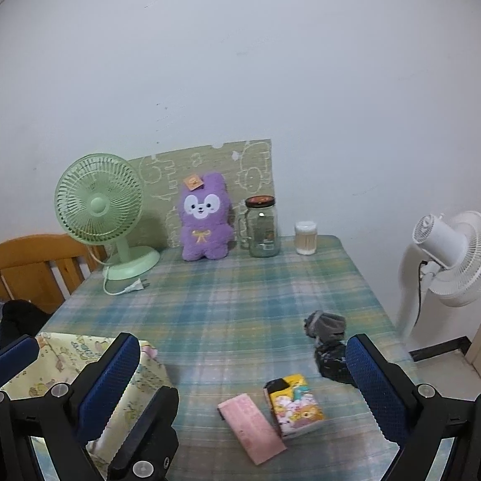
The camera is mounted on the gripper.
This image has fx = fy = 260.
An arrow in the image starts at the pink packet at (245, 419) and ends at the green fan. Ignoring vertical movement, which way does it point, right or left?
Left
Would a student be correct in claiming the camera is closer to the pink packet at (245, 419) than to the green fan?
Yes
Would a small pan to the right move the green fan closer to the edge of the picture?
Yes
Were both items moved onto the same ray from the camera without changing their distances, which would be the occluder, the pink packet at (245, 419) or the green fan?
The pink packet
